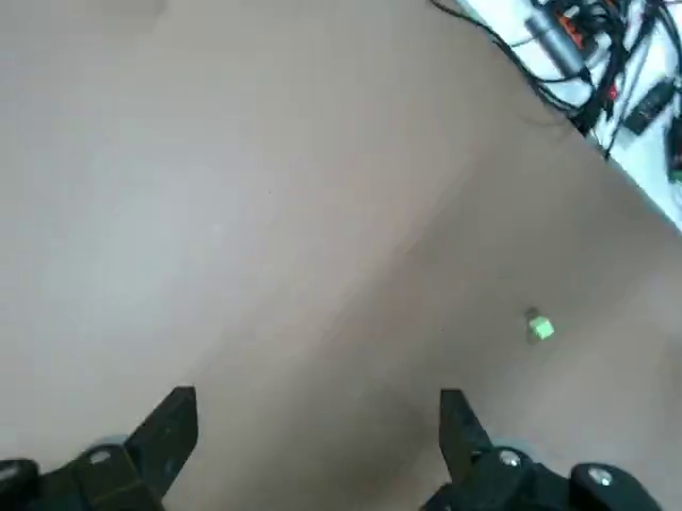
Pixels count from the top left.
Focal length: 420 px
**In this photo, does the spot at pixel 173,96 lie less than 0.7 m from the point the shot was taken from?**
yes

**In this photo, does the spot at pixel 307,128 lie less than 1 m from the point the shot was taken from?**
yes

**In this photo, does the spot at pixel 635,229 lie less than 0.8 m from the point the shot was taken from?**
yes

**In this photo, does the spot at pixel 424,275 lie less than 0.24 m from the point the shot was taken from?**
no

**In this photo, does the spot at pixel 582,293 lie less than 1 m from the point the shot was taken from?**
yes

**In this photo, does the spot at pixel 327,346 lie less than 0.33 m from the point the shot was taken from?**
no

